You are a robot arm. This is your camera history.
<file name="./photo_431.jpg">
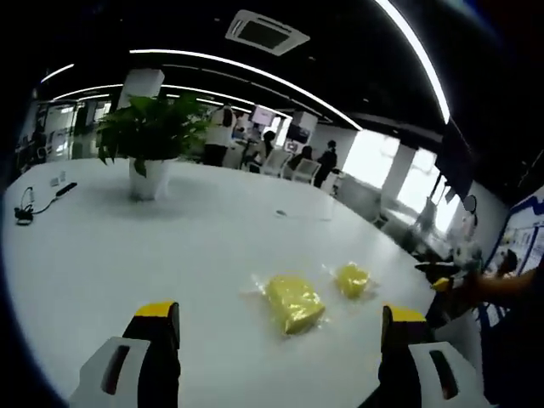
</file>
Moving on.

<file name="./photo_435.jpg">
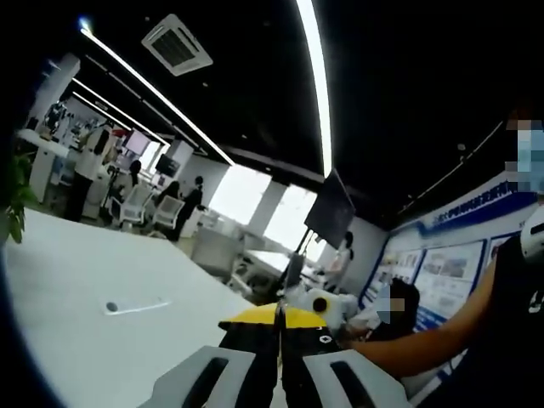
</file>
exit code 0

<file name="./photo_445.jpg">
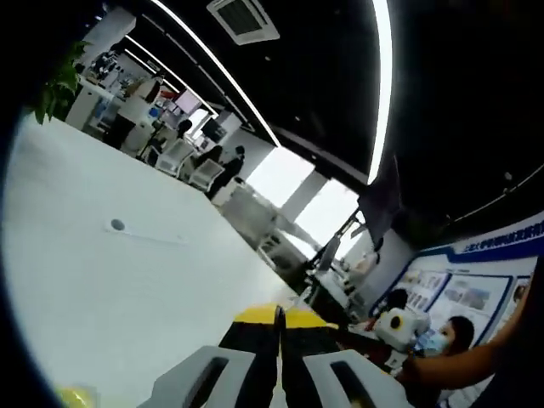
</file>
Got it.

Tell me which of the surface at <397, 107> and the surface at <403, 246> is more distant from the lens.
The surface at <403, 246>.

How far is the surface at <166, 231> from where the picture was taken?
45.7 centimeters.

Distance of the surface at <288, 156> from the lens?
546.8 centimeters.

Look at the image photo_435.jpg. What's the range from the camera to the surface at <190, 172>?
563.9 centimeters.

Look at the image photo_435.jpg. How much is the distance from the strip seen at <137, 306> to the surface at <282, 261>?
275.2 centimeters.

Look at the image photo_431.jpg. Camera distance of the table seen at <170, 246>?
31.6 centimeters.

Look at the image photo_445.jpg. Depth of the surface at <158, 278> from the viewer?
29.8 centimeters.

